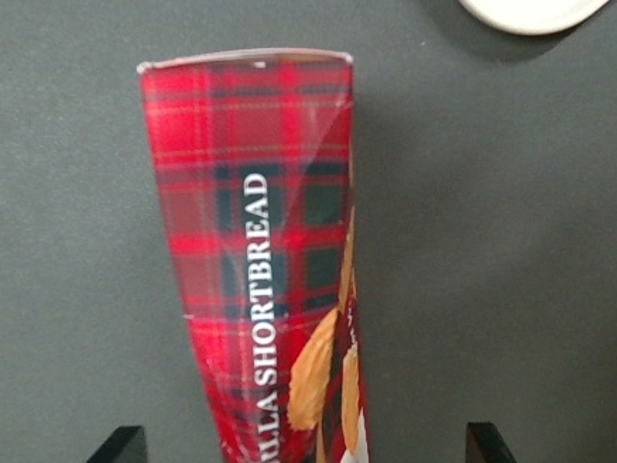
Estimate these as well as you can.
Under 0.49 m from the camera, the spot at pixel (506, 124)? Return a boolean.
True
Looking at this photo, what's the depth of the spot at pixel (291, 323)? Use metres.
About 0.103 m
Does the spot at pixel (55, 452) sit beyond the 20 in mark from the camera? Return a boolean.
False
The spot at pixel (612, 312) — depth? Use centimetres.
About 21.7 cm
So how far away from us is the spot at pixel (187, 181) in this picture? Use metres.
About 0.099 m
